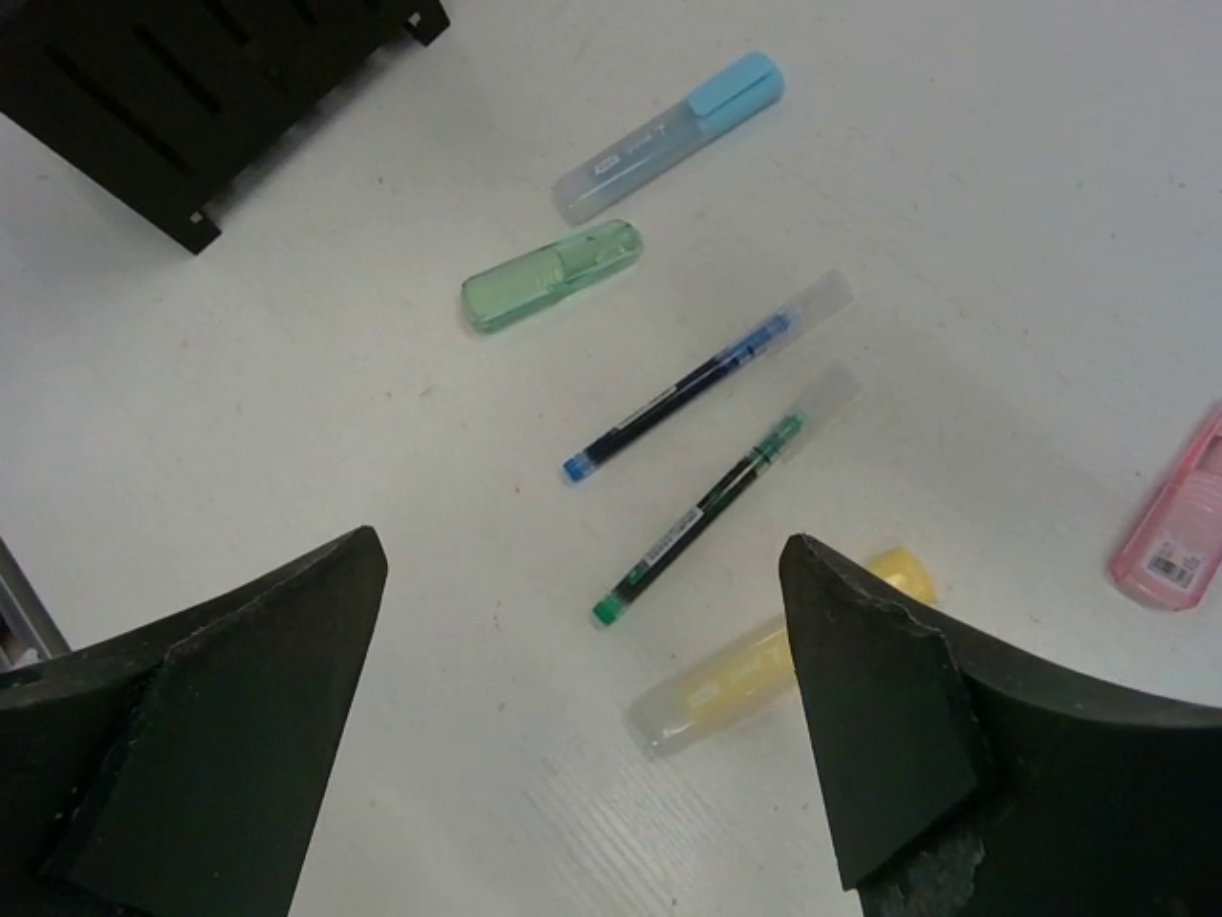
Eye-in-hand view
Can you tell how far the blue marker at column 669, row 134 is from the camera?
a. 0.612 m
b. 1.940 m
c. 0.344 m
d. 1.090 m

c

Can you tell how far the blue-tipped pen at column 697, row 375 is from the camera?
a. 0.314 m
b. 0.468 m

a

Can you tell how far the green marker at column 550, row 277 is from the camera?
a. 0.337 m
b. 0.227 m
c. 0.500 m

a

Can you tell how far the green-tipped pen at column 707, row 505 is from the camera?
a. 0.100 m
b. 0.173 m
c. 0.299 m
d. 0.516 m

c

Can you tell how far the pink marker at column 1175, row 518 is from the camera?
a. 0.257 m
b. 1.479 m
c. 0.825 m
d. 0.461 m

a

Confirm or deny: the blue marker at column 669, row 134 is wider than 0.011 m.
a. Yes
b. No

a

